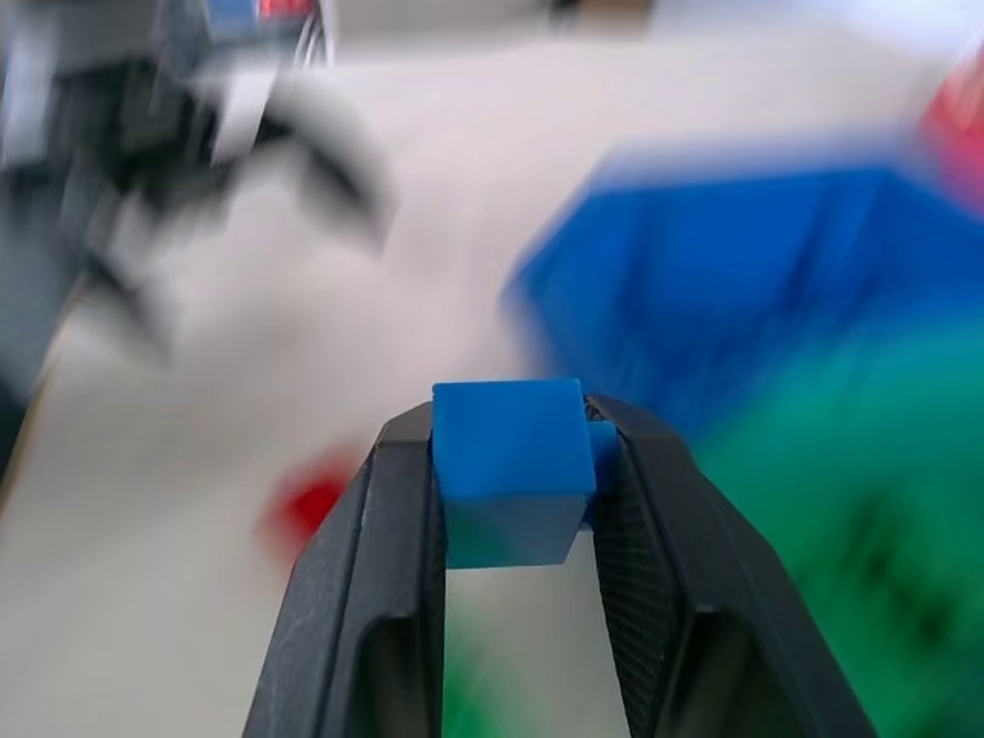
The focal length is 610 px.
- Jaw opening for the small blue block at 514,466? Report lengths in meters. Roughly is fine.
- 0.02 meters.
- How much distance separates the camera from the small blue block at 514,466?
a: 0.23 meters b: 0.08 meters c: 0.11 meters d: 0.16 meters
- b
